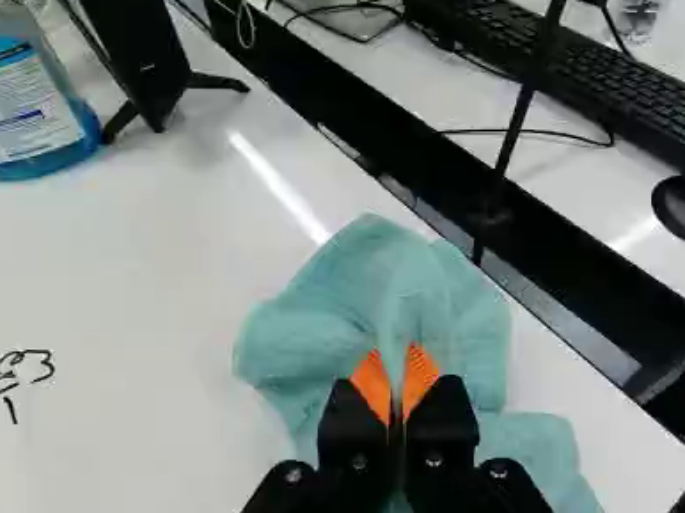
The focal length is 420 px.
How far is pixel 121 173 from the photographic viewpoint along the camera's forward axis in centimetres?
42.7

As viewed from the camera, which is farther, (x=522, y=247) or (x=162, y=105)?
(x=162, y=105)

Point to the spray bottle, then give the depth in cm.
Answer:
(0,89), 37.2 cm

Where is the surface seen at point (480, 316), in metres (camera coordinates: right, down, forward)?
(0.073, 0.032, 0.217)

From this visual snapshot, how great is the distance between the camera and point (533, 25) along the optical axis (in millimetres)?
491

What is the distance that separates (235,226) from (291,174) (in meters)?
0.074

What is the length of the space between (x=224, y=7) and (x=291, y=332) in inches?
24.80

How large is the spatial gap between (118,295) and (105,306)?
11 millimetres

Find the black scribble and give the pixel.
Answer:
(7, 384)

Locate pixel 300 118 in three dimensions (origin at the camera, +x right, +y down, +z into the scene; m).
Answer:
(-0.041, -0.142, 0.461)

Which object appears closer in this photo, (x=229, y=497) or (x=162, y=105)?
(x=229, y=497)

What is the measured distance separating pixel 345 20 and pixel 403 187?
27.6cm

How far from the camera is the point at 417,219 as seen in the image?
35.5cm

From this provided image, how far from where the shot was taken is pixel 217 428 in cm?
26.2

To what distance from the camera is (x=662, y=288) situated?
0.939 ft

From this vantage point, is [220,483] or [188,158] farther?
[188,158]

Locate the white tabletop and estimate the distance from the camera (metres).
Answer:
[98, 256], 0.362 metres

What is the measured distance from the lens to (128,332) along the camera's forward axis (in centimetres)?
31.4

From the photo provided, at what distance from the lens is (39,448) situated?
26.7 centimetres

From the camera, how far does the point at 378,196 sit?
14.87 inches

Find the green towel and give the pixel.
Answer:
(293, 336)

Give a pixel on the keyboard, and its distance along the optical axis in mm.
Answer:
(595, 78), 404 mm
